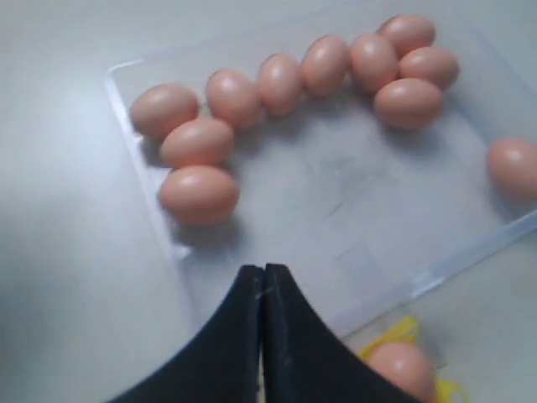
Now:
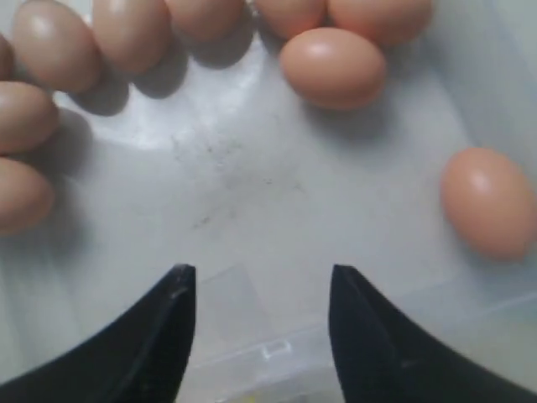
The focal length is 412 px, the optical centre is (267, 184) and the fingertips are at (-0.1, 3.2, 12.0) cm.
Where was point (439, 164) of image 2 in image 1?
[475, 160]
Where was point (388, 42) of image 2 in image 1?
[439, 84]
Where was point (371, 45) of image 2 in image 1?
[433, 85]
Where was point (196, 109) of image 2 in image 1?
[315, 141]
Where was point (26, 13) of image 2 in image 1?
[217, 78]
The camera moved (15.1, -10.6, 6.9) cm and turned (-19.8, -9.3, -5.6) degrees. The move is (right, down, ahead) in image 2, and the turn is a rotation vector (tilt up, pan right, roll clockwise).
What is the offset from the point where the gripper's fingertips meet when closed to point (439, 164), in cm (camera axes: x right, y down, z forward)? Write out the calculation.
Same point in image 1: (475, 160)
Lens distortion: small
Without the rotation = (475, 160) rotated by (19.8, 9.3, 5.6) degrees = (599, 26)
Parallax in x = 599 - 439 = 160 px
Pixels from centre = 599 - 267 = 332 px
Depth = (focal length * move right - pixels from centre * move ahead) / parallax = (412 * 15.1 - 332 * 6.9) / 160 = (6221.2 - 2290.8) / 160 = 3930.4 / 160 = 24.6 cm
Right of the camera ~ 10.1 cm
Down from the camera ~ -1.2 cm
Offset = (right, down, depth) - fingertips = (10.1, -1.2, 24.6) - (-0.1, 3.2, 12.0) = (10.2, -4.4, 12.6) cm
If I closed now, would that point be between the fingertips? no
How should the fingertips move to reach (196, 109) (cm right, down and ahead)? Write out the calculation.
Same point in image 1: (315, 141)
Lens distortion: small
Without the rotation = (315, 141) rotated by (19.8, 9.3, 5.6) degrees = (406, -10)
Parallax in x = 406 - 196 = 210 px
Pixels from centre = 406 - 267 = 139 px
Depth = (focal length * move right - pixels from centre * move ahead) / parallax = (412 * 15.1 - 139 * 6.9) / 210 = (6221.2 - 959.1) / 210 = 5262.1 / 210 = 25.1 cm
Right of the camera = (x - centre x) * depth / focal length = (196 - 267) * 25.1 / 412 = -4.3 cm
Down from the camera = (y - centre y) * depth / focal length = (109 - 184) * 25.1 / 412 = -4.6 cm
Offset = (right, down, depth) - fingertips = (-4.3, -4.6, 25.1) - (-0.1, 3.2, 12.0) = (-4.2, -7.8, 13.1) cm
If I closed now, would that point be between the fingertips? no
